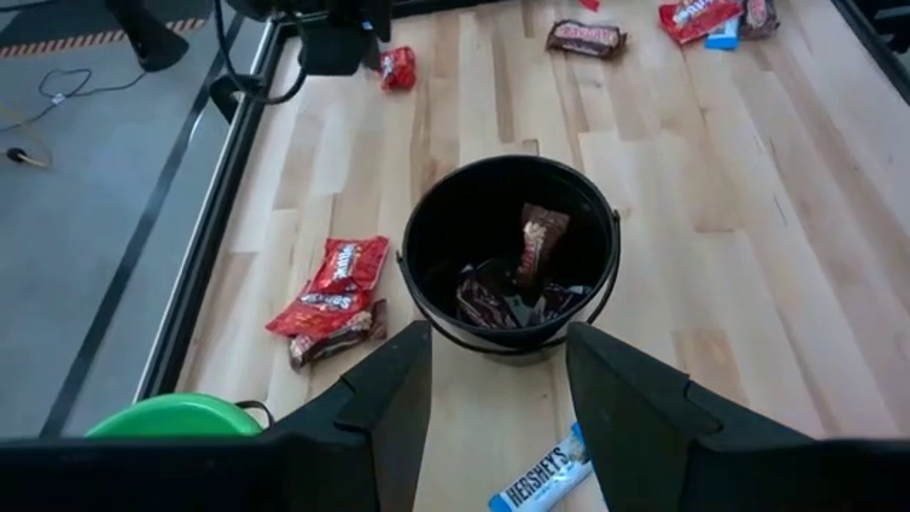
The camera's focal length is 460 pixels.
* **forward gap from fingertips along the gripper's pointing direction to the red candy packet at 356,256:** 32.7 cm
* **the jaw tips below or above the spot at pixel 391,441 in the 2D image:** above
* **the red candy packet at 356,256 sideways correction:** 11.2 cm left
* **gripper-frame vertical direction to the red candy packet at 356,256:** down
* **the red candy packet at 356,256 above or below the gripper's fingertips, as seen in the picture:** above
